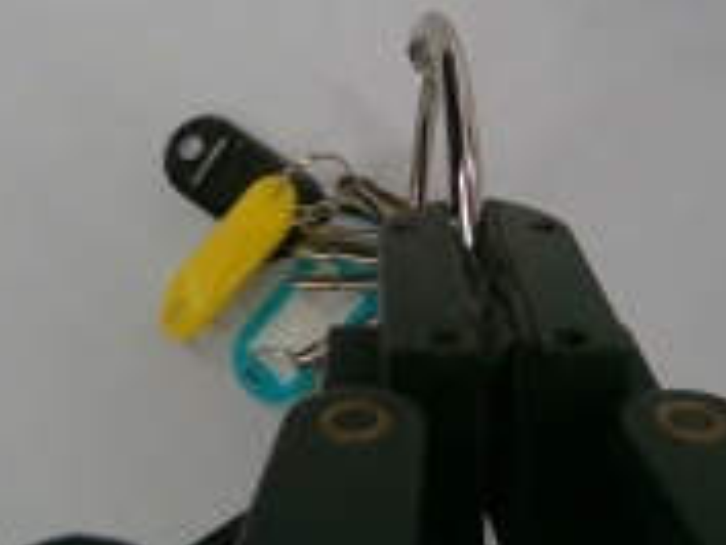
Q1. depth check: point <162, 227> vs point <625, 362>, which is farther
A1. point <162, 227>

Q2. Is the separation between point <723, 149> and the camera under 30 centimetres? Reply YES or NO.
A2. YES

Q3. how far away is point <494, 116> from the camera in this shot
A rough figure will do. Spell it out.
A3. twenty-one centimetres

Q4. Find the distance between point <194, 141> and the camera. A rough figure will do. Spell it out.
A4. twenty-three centimetres

